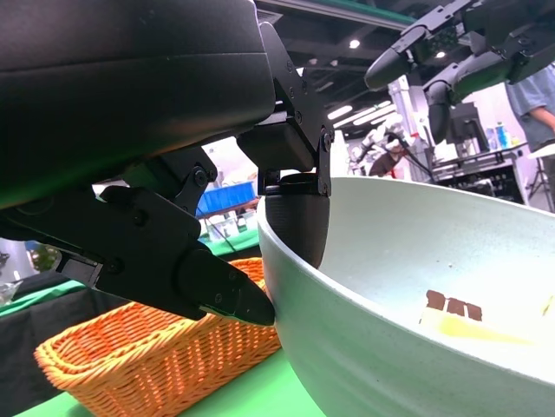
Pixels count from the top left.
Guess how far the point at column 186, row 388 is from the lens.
Approximately 31.3cm.
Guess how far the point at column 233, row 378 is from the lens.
Approximately 35.1cm.
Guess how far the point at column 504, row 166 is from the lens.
Approximately 269.4cm.
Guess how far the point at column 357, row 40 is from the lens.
Approximately 439.0cm.
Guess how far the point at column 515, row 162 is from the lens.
Approximately 263.8cm.
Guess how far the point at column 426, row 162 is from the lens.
Approximately 262.1cm.
